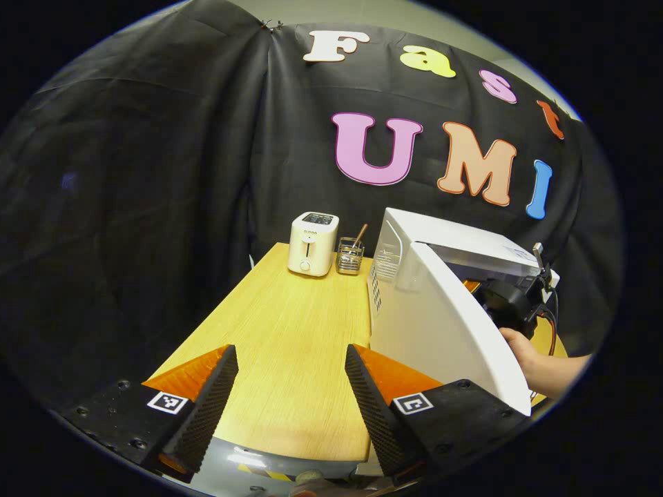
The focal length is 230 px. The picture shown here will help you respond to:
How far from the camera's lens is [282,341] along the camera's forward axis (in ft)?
1.215

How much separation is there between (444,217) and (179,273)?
0.920 meters

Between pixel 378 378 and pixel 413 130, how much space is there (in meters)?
0.813

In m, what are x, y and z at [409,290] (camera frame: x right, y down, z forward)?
(0.112, 0.066, 0.297)

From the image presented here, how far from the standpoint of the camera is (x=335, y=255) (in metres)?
0.783

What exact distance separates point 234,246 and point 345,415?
77.1cm

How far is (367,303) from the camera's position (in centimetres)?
54.8

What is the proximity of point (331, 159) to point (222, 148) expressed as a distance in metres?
0.396

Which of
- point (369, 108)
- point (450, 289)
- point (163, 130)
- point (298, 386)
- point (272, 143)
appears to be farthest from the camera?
point (272, 143)

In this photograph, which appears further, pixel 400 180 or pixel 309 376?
pixel 400 180

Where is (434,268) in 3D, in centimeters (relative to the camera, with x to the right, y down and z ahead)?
(12.7, 2.6, 24.8)

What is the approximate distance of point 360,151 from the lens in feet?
2.391

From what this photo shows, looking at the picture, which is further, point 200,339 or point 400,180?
point 400,180

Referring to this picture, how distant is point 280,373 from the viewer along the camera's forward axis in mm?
297

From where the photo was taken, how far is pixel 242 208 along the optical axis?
0.794m

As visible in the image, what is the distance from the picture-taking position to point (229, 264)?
82.3cm

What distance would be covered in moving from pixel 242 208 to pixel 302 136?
15.55 inches

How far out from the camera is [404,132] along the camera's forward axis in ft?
2.128

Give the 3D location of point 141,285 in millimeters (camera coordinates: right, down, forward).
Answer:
(-450, 101, 378)

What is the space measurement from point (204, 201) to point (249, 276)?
31.5cm

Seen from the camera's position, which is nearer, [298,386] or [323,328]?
[298,386]

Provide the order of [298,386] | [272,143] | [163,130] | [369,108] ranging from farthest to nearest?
1. [272,143]
2. [369,108]
3. [163,130]
4. [298,386]

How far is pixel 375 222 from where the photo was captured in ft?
2.709
